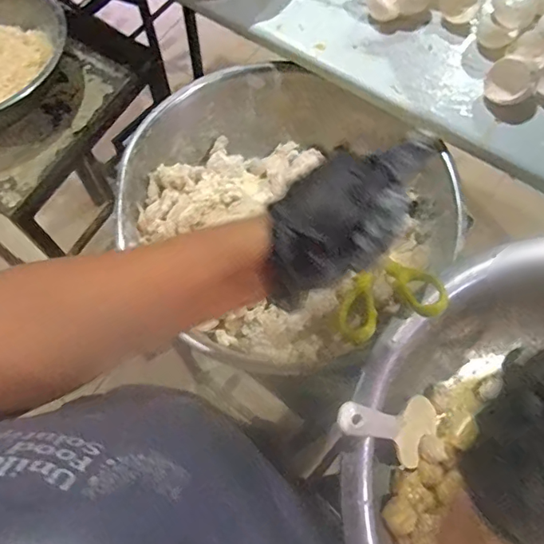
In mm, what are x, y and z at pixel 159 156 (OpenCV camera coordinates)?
(-112, -115, 490)

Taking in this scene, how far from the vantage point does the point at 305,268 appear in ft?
1.008

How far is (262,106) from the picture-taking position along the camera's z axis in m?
0.546

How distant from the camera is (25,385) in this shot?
0.283 m

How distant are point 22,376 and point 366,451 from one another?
0.238 m

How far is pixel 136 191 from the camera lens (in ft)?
1.513

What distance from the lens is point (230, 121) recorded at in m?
0.543

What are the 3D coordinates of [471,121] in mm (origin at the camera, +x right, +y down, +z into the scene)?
(185, -139, 456)

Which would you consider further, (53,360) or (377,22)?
(377,22)

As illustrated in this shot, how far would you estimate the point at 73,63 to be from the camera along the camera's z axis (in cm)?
64.9

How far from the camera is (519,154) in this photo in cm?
45.6

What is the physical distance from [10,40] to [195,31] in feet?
2.171

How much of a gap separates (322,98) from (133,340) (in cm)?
37.8

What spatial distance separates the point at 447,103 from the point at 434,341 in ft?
0.739

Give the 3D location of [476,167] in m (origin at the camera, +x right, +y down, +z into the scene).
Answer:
(0.578, -0.296, 1.390)

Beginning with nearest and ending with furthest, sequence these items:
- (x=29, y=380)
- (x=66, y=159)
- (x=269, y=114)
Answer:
(x=29, y=380) < (x=269, y=114) < (x=66, y=159)

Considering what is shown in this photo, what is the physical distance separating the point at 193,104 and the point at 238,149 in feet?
0.276

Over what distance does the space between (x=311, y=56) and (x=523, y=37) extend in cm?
20.0

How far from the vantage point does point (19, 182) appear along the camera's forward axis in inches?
23.03

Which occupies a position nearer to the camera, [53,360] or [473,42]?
[53,360]

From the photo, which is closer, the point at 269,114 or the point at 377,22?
the point at 377,22

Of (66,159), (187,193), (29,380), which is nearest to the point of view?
(29,380)

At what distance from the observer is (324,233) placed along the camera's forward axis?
291 millimetres
